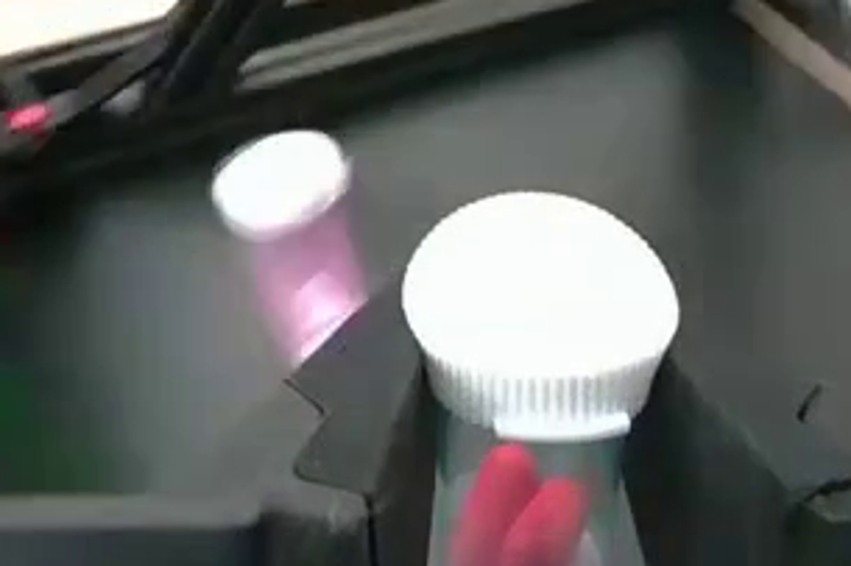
What's the minimum gripper opening that fits around the white cap at [537, 283]?
Options: 26 millimetres | 9 millimetres | 5 millimetres | 15 millimetres
26 millimetres
Checking: how far is the white cap at [537, 283] from my camera right now?
Options: 88 millimetres | 184 millimetres
88 millimetres
